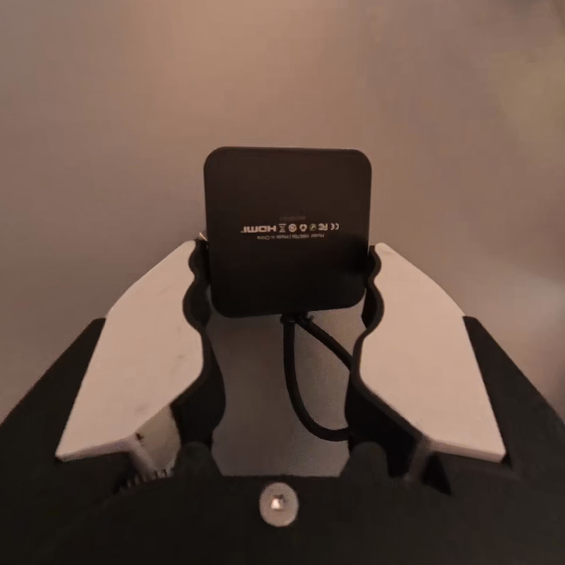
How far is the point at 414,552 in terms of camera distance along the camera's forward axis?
4.6 cm

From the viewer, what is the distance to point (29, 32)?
143 millimetres

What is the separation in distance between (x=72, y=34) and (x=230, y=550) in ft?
0.644

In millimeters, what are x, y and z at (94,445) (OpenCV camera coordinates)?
(-34, 29, 63)

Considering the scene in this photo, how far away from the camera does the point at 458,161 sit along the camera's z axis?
21.1 cm

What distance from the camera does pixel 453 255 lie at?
216 mm

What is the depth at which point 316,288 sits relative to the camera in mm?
130

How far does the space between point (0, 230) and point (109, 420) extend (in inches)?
5.03

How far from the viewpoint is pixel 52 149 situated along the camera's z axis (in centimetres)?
14.9

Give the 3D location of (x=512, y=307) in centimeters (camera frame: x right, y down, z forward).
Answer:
(16.1, 1.7, 23.4)

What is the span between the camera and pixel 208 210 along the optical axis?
11.5cm

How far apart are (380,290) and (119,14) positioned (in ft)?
0.559

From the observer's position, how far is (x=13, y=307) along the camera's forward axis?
0.151m

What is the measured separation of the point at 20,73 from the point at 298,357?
0.185 m

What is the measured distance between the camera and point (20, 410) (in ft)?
0.228

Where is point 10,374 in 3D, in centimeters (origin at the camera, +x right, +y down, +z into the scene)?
(-11.8, 4.0, 15.3)

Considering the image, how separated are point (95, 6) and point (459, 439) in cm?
21.0

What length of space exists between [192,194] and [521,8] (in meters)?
0.249
